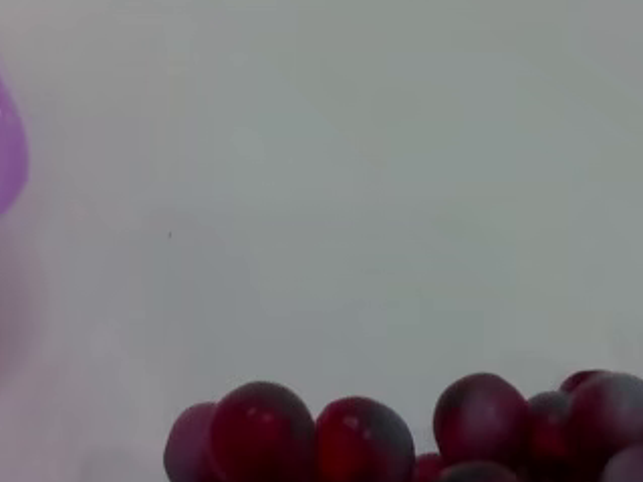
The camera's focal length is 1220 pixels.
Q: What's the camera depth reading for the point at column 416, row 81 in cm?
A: 37.2
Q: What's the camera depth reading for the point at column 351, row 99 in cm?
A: 36.0
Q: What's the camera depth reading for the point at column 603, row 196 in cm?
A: 35.1
